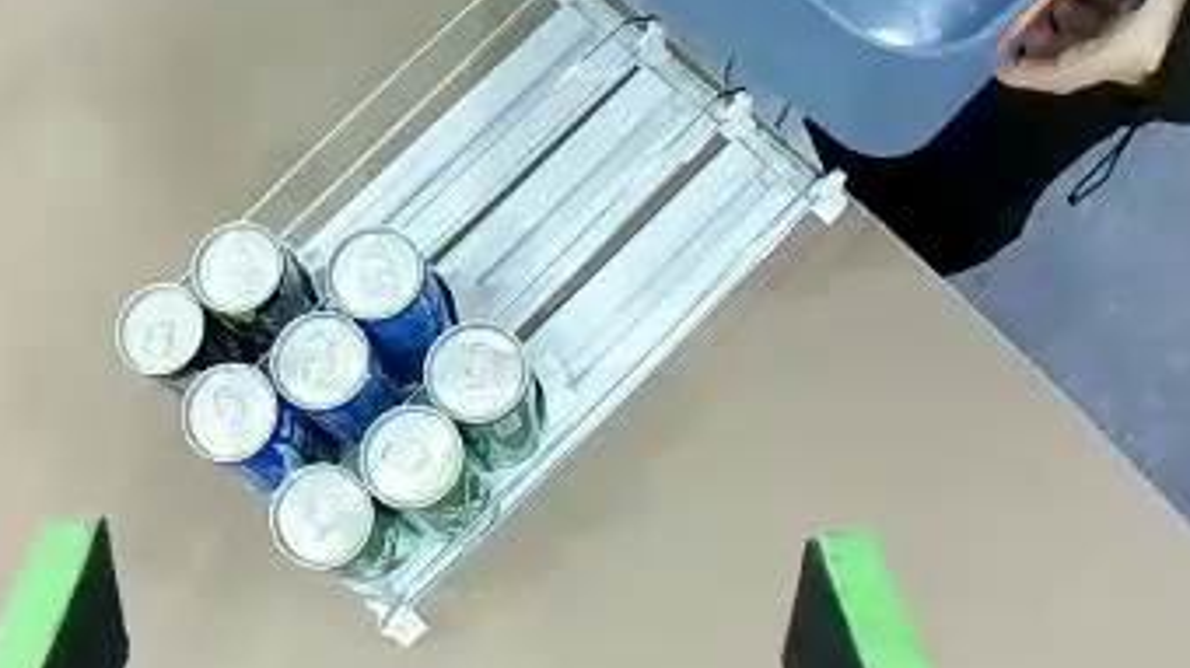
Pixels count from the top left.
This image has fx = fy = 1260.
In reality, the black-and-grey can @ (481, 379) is 4.6 cm wide.
